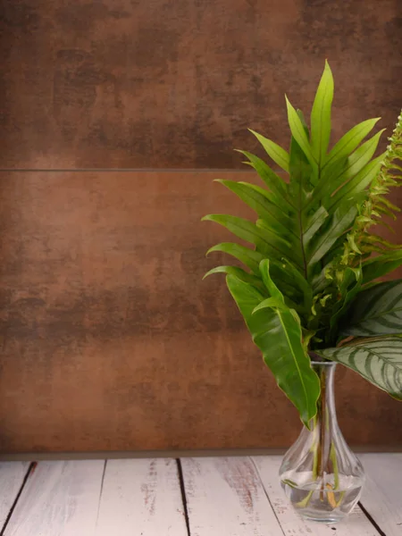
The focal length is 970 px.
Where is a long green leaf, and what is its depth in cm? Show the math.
Pixel: (280, 347)
Endpoints: (230, 275), (315, 413)
Size in pixels = √((315 - 230)² + (413 - 275)²) = 162 px
Physical size ≈ 18.6 cm
Depth = focal length × physical size / size in pixels = 970 × 18.6 / 162 = 111.4 cm
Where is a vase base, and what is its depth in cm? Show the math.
Pixel: (321, 519)
Endpoints: (296, 510), (342, 520)
Size in pixels = √((342 - 296)² + (520 - 510)²) = 47 px
Physical size ≈ 5.9 cm
Depth = focal length × physical size / size in pixels = 970 × 5.9 / 47 = 121.8 cm
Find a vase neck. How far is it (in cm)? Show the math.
Pixel: (325, 395)
Endpoints: (325, 362), (327, 428)
Size in pixels = √((327 - 325)² + (428 - 362)²) = 66 px
Physical size ≈ 8.1 cm
Depth = focal length × physical size / size in pixels = 970 × 8.1 / 66 = 119.0 cm
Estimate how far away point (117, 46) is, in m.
1.418
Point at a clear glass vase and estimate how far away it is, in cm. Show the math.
Pixel: (322, 463)
Endpoints: (322, 522), (324, 363)
Size in pixels = √((324 - 322)² + (522 - 363)²) = 159 px
Physical size ≈ 19.5 cm
Depth = focal length × physical size / size in pixels = 970 × 19.5 / 159 = 119.0 cm
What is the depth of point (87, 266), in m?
1.426
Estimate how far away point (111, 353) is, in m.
1.433
